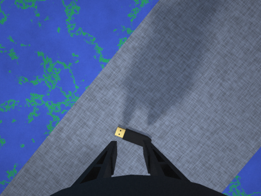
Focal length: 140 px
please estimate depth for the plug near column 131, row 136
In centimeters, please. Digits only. 19.7
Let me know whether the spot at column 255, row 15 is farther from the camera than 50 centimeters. no
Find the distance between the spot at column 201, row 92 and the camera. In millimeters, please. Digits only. 204
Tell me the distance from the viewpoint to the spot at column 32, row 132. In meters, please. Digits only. 0.205
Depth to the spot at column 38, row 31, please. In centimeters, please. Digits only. 19.9
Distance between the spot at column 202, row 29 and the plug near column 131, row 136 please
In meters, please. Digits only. 0.178
